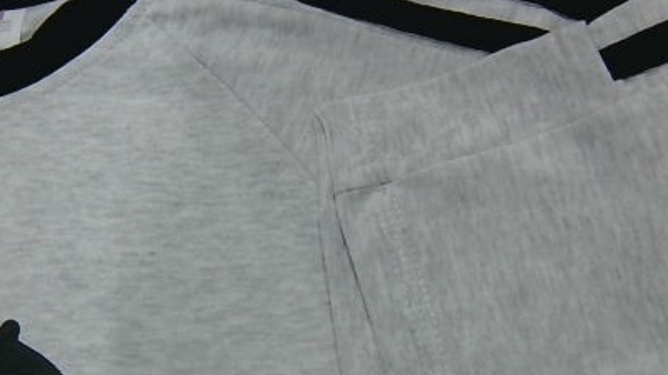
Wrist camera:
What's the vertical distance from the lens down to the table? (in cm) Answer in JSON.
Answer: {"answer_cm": 24.2}
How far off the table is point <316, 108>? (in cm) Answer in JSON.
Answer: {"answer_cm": 0.0}
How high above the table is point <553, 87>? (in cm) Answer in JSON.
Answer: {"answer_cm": 1.5}
